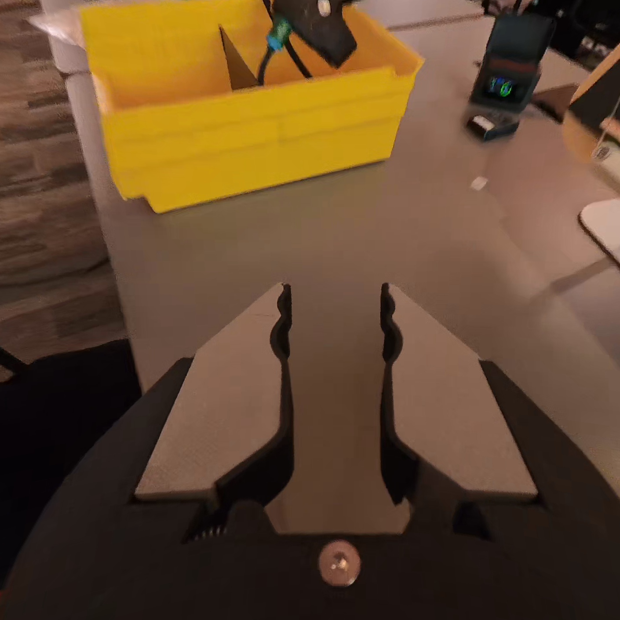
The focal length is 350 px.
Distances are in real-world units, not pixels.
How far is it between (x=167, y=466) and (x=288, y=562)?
31 mm

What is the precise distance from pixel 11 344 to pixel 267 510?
1.279 m

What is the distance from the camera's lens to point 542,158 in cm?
42.3

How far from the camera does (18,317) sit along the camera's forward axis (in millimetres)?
1205

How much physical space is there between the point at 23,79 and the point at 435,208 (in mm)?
2607

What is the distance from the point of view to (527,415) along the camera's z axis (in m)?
0.073

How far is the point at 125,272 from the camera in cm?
32.4

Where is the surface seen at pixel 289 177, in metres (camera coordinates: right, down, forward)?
(-0.018, -0.141, 0.385)

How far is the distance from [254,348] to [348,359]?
183mm

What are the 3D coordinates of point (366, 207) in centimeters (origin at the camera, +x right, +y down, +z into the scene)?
(6.2, -10.7, 37.2)

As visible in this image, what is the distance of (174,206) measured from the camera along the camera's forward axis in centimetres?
36.2

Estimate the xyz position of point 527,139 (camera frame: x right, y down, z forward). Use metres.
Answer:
(0.287, -0.223, 0.447)

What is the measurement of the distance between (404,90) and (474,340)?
0.821 feet

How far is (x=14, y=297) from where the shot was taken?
1.248 m

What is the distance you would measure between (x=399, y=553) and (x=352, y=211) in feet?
1.144

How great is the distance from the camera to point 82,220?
1.452m

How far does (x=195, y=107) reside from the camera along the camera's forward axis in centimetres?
28.8

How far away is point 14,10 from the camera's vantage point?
8.454 feet
